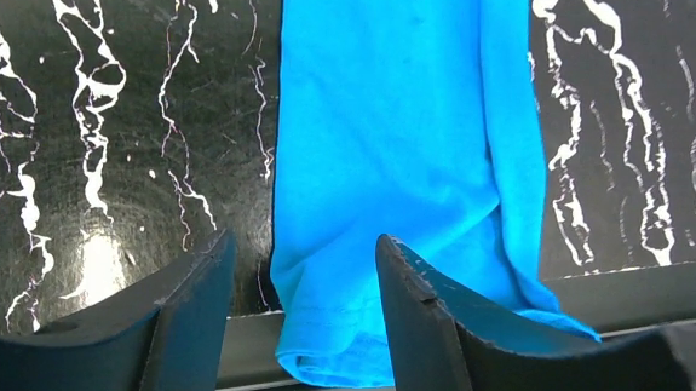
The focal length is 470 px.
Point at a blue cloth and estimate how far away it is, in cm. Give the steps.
Position in the image: (409, 127)
Edges: (278, 144), (538, 126)
Apparent size = √((538 - 278)² + (144 - 126)²) = 261 px
True size ≈ 15.6 cm
Distance = focal length · true size / apparent size = 470 · 15.6 / 261 = 28.1 cm
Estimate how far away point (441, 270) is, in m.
0.27
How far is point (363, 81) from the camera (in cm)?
27.3
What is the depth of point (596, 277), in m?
0.30
